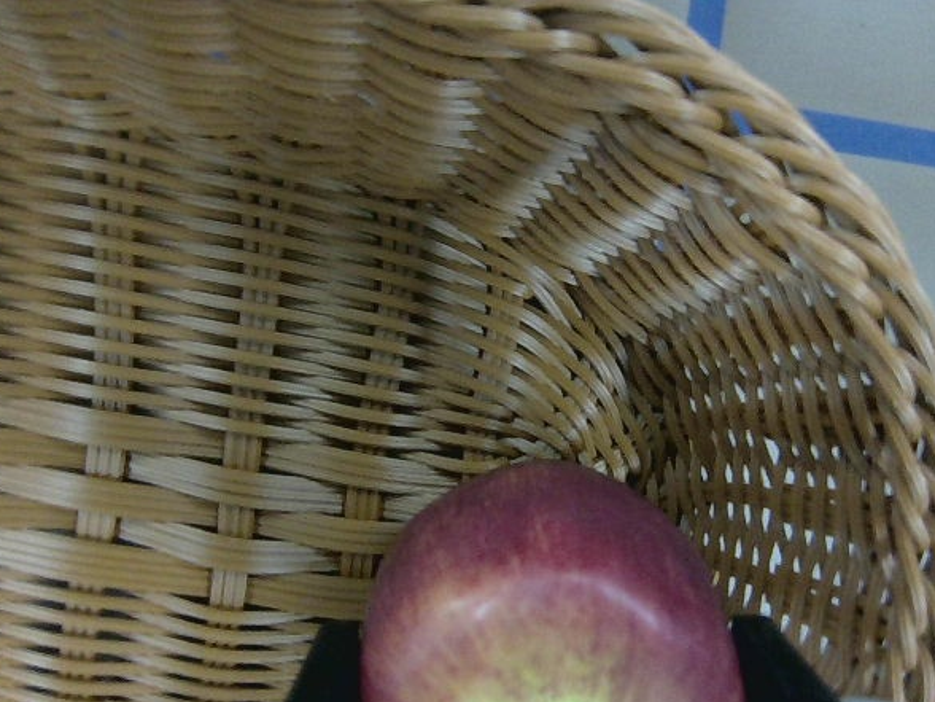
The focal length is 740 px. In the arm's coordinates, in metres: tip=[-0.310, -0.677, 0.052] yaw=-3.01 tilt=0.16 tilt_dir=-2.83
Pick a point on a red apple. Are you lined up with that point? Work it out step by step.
Red apple: at (547, 604)
Spot straight below the gripper: (542, 646)
Offset right in the picture ≈ -0.006 m
Offset up in the picture ≈ 0.022 m
Picture right, in the arm's axes = (cos(yaw), sin(yaw)) = (cos(-3.01), sin(-3.01)) = (-0.991, -0.131)
Picture up, in the arm's axes = (-sin(yaw), cos(yaw)) = (0.131, -0.991)
Move = offset right × picture right + offset up × picture up = -0.006 × (-0.991, -0.131) + 0.022 × (0.131, -0.991) = (0.009, -0.021) m
Goal = tip + move = (-0.310, -0.677) + (0.009, -0.021) = (-0.301, -0.698) m
Length of the move = √(0.009² + (-0.021)²) = 0.023 m
Lined up (within 0.02 m)? 0.023 ≥ 0.02, so no
